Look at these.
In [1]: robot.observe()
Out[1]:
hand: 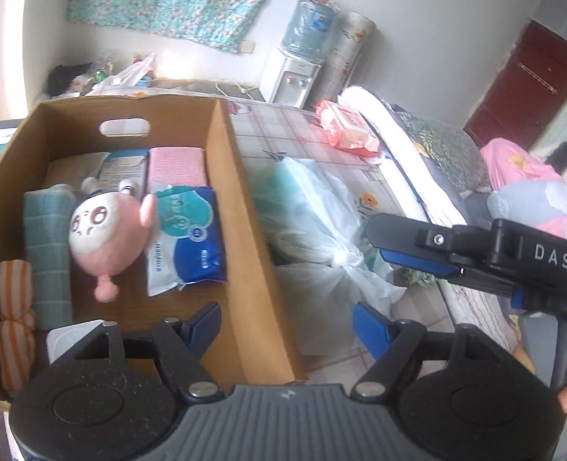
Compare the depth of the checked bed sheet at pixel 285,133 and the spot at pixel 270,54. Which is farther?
spot at pixel 270,54
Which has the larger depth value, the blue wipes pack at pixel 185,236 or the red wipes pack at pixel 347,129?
red wipes pack
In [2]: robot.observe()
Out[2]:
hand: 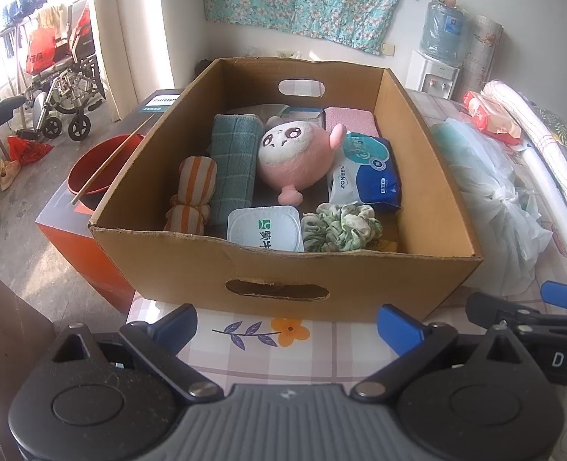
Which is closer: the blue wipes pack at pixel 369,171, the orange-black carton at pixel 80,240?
blue wipes pack
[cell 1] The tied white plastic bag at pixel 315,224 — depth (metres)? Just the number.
0.294
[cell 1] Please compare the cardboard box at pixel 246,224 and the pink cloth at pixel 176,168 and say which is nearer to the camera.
cardboard box
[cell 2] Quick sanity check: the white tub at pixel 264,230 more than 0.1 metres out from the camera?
Yes
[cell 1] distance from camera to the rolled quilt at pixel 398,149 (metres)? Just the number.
0.597
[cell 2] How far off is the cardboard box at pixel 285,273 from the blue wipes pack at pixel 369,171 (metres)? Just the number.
0.195
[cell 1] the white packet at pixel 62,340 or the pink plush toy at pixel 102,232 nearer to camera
white packet
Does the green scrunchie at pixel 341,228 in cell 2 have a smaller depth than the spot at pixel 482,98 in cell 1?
Yes
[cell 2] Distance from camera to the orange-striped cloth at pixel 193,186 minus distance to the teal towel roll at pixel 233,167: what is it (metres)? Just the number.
-0.040
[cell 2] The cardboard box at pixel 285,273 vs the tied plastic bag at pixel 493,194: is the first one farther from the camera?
No
